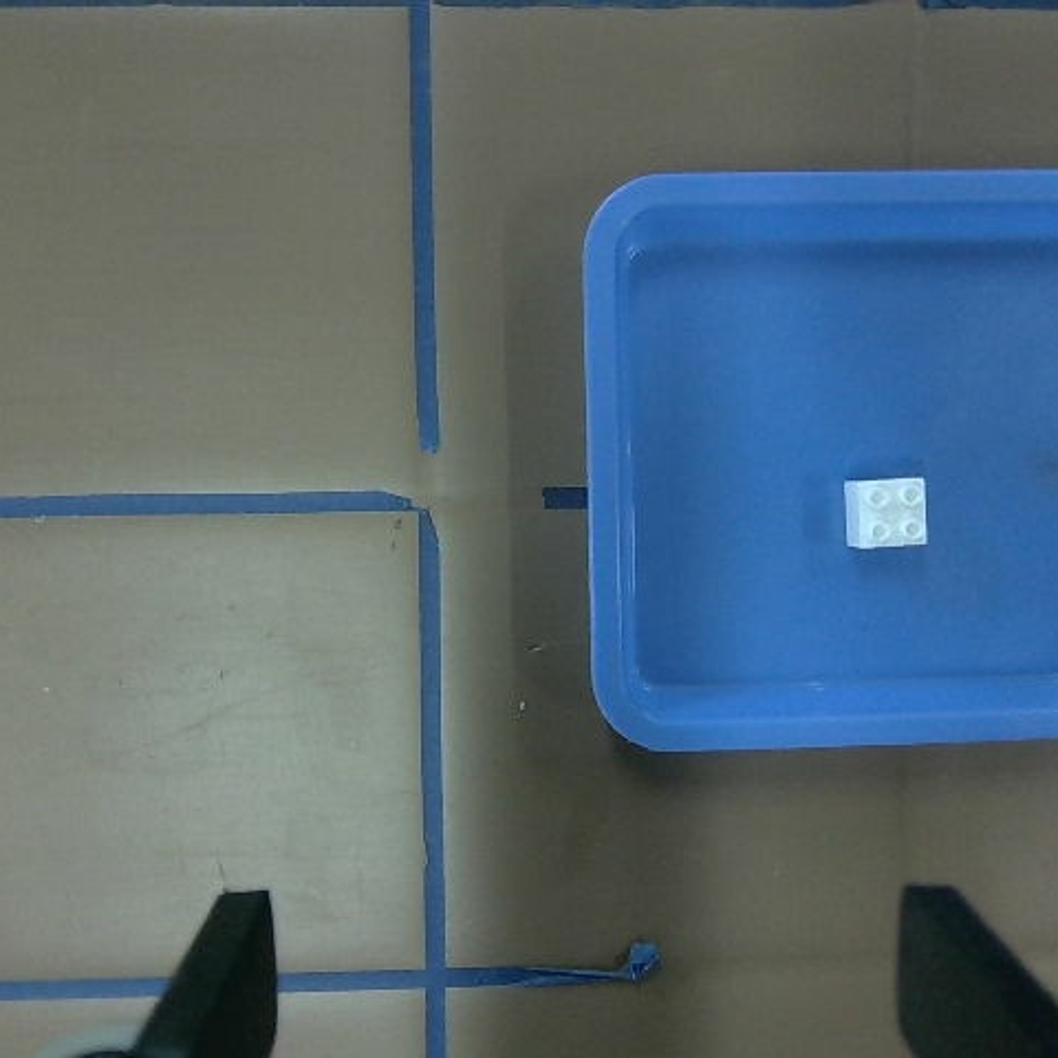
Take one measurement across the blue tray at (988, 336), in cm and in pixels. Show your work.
Actual size ~ 25.7 cm
Edge pixels: (899, 173), (899, 741)
Apparent size = 741 - 173 = 568 px
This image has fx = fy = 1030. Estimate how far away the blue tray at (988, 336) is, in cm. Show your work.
Distance from the camera = focal length * actual size / apparent size = 1030 * 25.7 / 568 = 46.6 cm
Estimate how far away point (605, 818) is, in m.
0.51
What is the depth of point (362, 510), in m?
0.49
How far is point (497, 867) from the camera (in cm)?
51.3
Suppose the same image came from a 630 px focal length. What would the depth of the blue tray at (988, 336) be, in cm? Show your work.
Distance from the camera = focal length * actual size / apparent size = 630 * 25.7 / 568 = 28.5 cm
